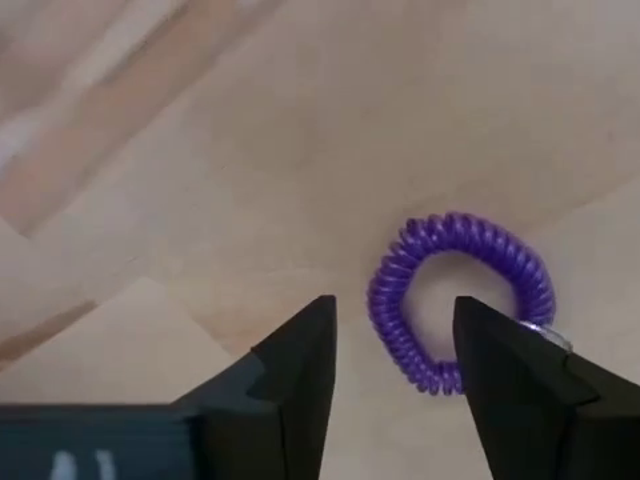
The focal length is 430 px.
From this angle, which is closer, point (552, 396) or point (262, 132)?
point (552, 396)

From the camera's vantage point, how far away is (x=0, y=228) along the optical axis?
0.140 meters

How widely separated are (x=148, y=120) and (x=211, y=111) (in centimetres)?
1.7

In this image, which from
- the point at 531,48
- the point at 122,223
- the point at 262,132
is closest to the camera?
the point at 531,48

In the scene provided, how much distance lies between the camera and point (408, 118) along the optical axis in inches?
4.04

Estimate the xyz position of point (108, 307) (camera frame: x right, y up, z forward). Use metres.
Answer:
(-0.069, -0.022, 0.149)

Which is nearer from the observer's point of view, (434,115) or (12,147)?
(434,115)

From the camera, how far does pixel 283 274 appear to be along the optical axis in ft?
0.430

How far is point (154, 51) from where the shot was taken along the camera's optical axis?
0.106 m

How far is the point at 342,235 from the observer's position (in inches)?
4.78

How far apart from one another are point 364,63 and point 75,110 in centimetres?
7.5

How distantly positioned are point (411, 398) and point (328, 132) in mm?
96

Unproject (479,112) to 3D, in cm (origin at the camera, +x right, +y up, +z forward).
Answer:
(3.8, 3.0, 9.9)

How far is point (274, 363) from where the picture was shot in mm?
69

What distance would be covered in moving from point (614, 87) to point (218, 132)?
0.095 metres

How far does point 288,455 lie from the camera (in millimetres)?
62

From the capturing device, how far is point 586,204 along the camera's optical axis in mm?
105

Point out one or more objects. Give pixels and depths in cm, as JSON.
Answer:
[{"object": "lone purple keychain", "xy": [391, 286], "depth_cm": 11.9}]
